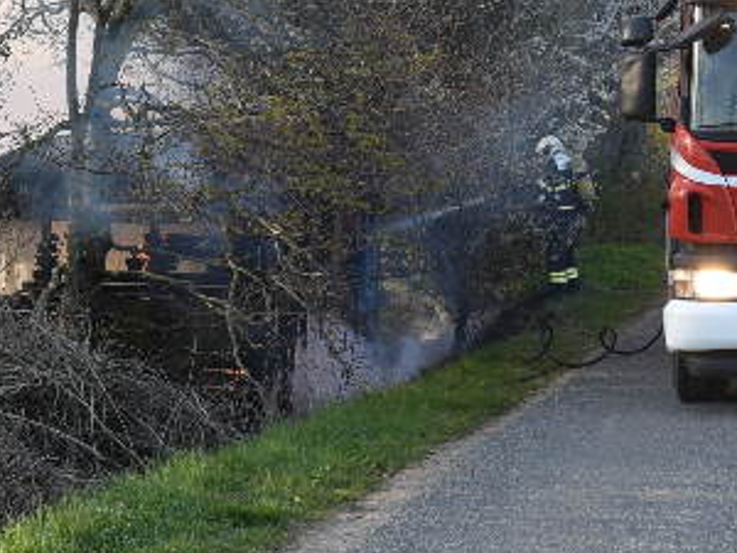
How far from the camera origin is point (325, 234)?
14.6 metres

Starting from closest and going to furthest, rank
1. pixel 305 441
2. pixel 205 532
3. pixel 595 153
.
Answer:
pixel 205 532, pixel 305 441, pixel 595 153

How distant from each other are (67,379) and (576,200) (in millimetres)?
6708

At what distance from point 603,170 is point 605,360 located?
64.2ft

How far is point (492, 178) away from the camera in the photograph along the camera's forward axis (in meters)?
18.1

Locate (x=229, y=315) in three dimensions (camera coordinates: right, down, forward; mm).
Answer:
(-1088, 307, 14027)

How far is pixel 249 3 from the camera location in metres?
14.0

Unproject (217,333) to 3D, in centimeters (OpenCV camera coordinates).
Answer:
(-121, 45, 1437)

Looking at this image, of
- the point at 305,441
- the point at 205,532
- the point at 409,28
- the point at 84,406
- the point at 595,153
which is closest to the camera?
the point at 205,532

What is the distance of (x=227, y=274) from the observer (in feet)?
46.7

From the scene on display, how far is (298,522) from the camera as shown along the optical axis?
8.36 meters

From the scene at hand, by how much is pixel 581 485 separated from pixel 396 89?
21.2 feet

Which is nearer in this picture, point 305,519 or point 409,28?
point 305,519

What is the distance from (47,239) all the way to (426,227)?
13.1ft

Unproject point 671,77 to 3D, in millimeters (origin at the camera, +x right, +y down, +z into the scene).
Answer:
(2231, -1467, 13265)

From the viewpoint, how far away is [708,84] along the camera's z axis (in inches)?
455

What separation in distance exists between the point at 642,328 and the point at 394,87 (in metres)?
5.35

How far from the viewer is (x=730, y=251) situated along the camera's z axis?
11416 millimetres

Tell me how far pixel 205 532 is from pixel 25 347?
560cm

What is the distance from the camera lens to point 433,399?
13021 millimetres

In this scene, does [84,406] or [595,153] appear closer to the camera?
[84,406]

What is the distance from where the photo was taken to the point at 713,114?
11.5m

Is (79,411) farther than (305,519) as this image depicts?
Yes
